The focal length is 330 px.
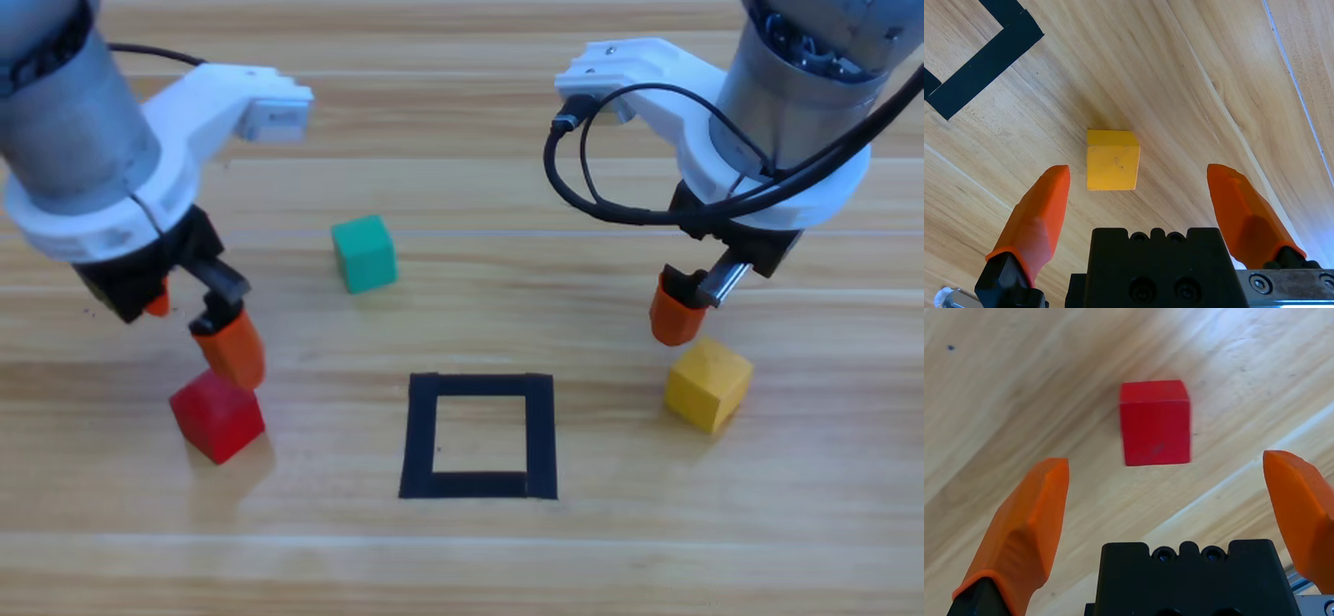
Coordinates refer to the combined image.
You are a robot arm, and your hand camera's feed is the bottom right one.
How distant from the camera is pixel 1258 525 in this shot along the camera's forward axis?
26.8 centimetres

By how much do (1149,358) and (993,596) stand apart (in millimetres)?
163

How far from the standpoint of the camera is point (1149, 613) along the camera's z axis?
0.07 metres

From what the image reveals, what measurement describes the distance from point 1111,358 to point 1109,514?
0.403ft

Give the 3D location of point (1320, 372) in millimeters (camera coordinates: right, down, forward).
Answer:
(124, -58, 204)

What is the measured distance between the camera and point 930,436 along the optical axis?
0.24m

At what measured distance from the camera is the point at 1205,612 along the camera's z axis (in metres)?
0.07

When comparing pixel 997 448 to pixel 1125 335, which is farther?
pixel 997 448

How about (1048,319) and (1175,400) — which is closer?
(1175,400)

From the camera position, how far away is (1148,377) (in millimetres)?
211

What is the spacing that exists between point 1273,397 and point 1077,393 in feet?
0.43

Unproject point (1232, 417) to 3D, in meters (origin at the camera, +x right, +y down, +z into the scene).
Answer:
(0.071, -0.031, 0.222)

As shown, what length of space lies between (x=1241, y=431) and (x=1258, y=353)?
54 mm

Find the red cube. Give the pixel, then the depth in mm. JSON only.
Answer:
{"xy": [1156, 422], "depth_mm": 181}

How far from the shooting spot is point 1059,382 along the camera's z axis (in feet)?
0.70

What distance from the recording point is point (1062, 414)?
0.741ft

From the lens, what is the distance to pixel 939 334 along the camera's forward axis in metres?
0.20
